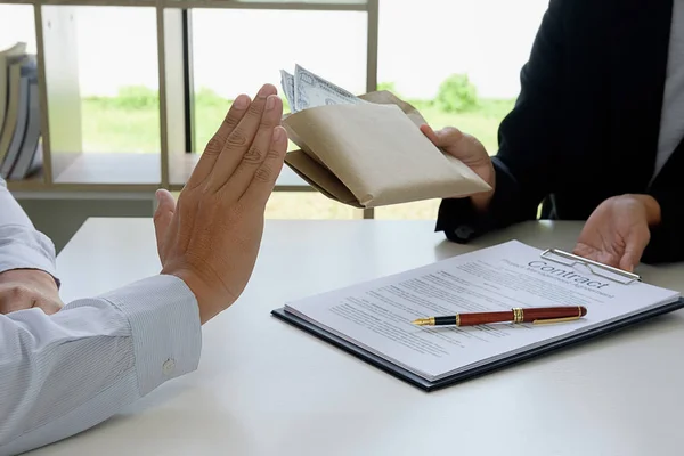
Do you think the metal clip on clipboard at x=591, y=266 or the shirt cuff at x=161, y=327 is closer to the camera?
The shirt cuff.
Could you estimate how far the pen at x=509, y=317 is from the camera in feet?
3.8 ft.
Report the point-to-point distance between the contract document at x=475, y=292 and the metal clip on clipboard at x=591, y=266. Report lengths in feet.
0.5 ft.
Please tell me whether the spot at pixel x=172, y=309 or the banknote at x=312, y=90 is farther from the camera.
The banknote at x=312, y=90.
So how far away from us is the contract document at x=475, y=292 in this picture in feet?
4.0 ft.
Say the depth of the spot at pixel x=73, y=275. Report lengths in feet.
4.2 ft.
